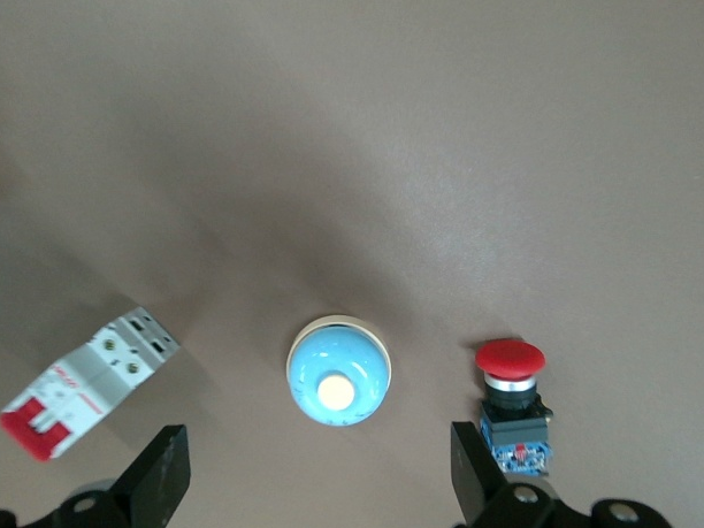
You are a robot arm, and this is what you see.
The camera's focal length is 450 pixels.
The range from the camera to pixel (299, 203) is 26 centimetres.
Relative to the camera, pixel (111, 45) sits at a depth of 25 centimetres.
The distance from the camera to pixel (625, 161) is 25 centimetres.
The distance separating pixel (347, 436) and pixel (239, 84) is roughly 23 centimetres.
